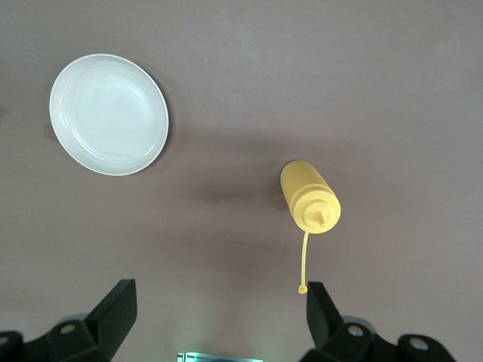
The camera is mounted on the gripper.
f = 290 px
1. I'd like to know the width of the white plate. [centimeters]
19.8 cm.
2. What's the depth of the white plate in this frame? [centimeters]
49.8 cm.
